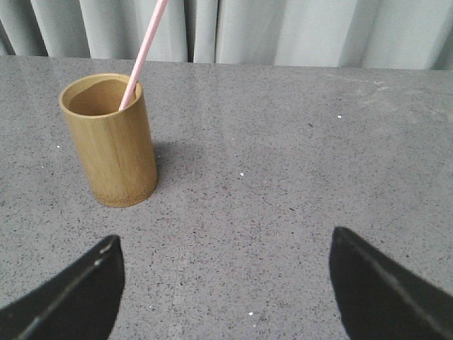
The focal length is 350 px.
To reach the tan bamboo cup located at (110, 137), the hand has to go left.
In the pointing direction, the distance still to close between the jaws and the tan bamboo cup located at (110, 137) is 22 centimeters.
